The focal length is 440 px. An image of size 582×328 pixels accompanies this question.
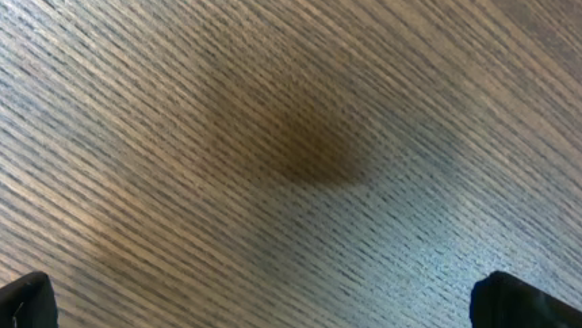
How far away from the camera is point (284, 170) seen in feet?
0.379

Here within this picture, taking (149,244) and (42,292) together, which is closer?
(42,292)

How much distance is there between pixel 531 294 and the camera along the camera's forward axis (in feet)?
0.274

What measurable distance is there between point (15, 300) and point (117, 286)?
37mm

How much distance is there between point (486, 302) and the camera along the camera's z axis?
0.320ft

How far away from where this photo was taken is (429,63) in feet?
0.377

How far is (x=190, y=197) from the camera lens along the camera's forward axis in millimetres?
112

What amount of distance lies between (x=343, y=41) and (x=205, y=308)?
0.265ft

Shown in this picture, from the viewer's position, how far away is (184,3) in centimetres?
9.8

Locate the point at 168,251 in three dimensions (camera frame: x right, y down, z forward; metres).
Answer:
(-0.032, 0.023, 0.116)

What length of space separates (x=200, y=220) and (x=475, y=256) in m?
0.084

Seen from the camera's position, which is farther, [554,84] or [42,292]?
[554,84]

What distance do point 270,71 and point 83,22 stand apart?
44 millimetres

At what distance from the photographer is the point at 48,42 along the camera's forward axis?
9.4cm

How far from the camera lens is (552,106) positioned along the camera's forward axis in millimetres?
127

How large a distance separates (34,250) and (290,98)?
0.245 feet

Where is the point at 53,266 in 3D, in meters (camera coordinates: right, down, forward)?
(-0.061, 0.026, 0.110)

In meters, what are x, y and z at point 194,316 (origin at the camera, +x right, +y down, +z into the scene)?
(-0.027, 0.042, 0.123)

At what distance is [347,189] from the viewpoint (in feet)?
0.397

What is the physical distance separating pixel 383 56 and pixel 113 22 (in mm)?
66
